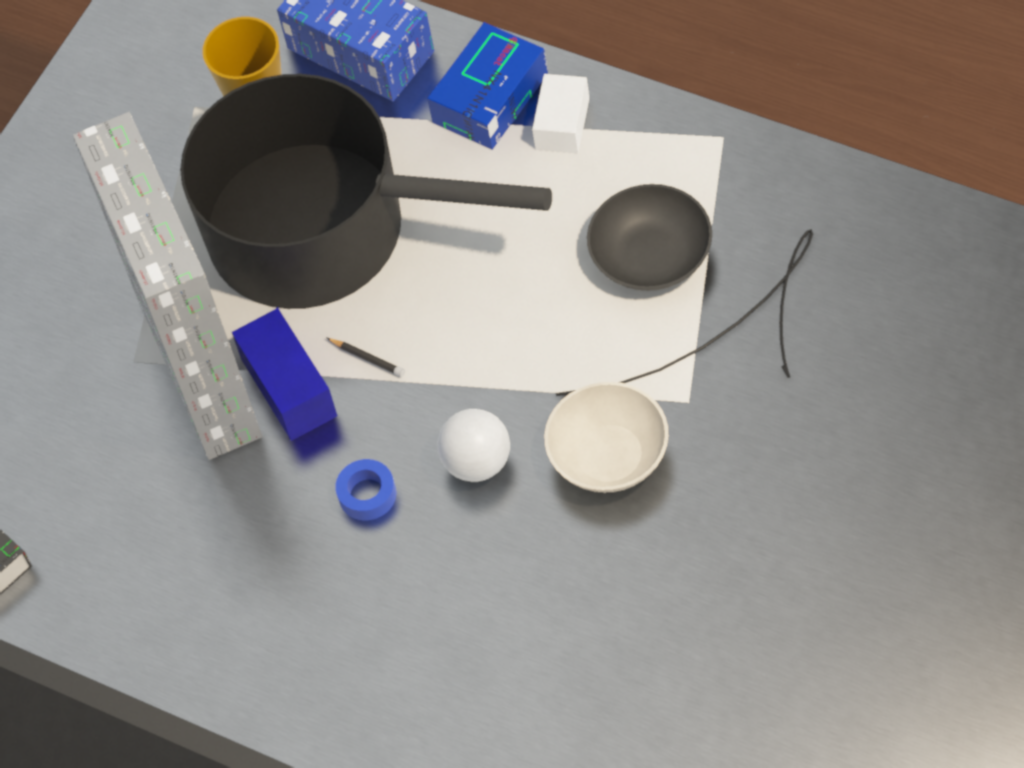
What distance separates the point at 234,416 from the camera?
273.0cm

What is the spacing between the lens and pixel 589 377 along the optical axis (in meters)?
2.77

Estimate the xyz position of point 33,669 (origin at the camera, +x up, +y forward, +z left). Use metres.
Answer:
(-0.221, 2.278, 0.370)

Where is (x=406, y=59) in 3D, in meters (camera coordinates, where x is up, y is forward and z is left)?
(0.324, 2.946, 0.105)

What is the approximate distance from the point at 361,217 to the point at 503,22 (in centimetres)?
110.0

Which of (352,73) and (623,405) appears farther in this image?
(352,73)

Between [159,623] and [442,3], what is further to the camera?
[442,3]

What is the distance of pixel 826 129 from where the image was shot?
3676 millimetres

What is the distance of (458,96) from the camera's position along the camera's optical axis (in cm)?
290.4

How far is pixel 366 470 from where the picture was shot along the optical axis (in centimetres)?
272.9

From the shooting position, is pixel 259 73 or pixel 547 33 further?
pixel 547 33

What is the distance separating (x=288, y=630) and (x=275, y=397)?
222 mm

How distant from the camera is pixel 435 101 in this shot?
290.4 centimetres

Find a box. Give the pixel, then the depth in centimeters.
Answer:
(360, 39), 292.5 centimeters

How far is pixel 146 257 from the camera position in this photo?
100.29 inches

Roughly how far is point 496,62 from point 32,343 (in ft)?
1.75

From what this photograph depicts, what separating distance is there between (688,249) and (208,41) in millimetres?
519

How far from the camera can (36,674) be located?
227.6cm
